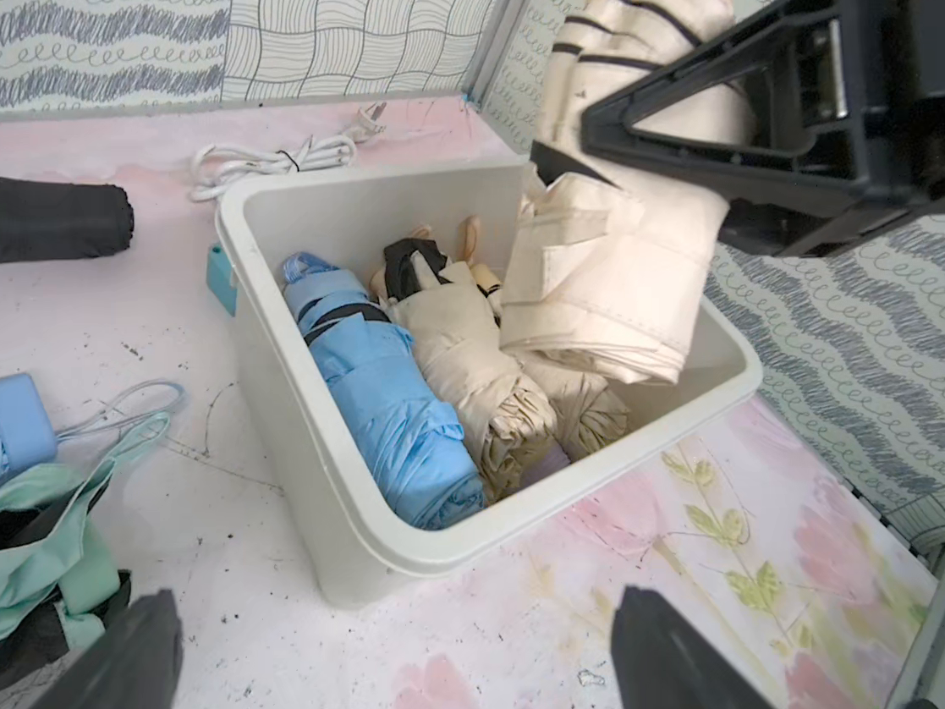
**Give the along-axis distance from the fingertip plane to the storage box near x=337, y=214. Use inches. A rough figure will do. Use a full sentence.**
The approach-axis offset between the TCP and the storage box near x=337, y=214 is 11 inches.

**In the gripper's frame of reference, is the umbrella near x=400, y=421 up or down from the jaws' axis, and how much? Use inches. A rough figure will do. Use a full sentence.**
The TCP, moving up or down in the end effector's frame to center on the umbrella near x=400, y=421, needs to go 4 inches down.

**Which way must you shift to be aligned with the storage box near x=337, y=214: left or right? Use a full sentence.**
With the gripper as reference, the storage box near x=337, y=214 sits to the left.

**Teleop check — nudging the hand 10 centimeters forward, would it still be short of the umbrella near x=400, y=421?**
Yes.

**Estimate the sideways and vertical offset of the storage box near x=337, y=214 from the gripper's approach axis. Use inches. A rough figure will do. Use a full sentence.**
The in-plane displacement from the gripper axis to the storage box near x=337, y=214 amounts to 1 inch to the left and 1 inch down.

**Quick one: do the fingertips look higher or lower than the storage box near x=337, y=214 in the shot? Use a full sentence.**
In the shot, the fingertips appear lower than the storage box near x=337, y=214.

